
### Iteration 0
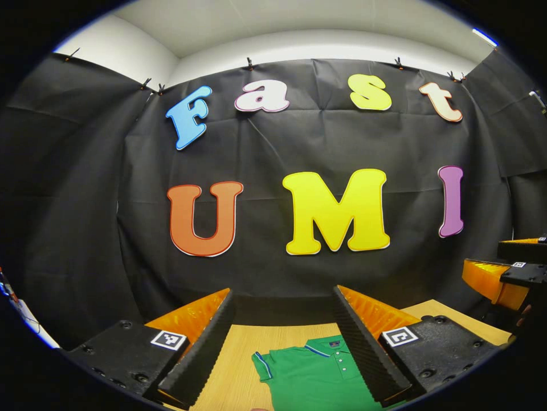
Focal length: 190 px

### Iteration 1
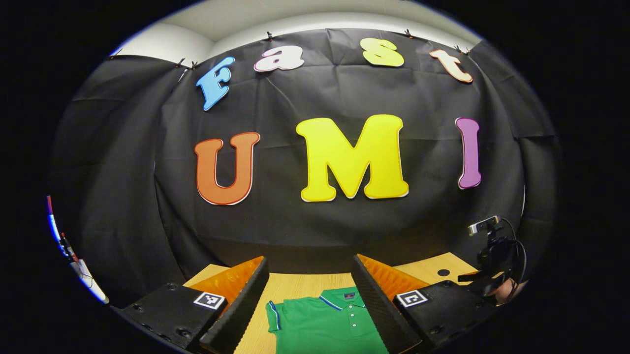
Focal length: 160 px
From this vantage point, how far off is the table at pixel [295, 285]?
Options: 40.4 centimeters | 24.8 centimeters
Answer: 40.4 centimeters
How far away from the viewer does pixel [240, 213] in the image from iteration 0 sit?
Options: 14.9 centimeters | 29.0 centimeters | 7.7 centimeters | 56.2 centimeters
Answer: 56.2 centimeters
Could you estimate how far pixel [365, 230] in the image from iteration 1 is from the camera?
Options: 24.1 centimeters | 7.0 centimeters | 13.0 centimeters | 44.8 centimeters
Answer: 44.8 centimeters
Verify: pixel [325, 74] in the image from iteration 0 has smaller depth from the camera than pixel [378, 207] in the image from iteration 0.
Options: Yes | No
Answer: No
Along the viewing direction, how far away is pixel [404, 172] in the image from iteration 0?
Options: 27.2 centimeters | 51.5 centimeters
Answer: 51.5 centimeters
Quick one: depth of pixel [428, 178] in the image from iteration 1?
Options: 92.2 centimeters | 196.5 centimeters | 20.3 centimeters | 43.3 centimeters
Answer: 43.3 centimeters
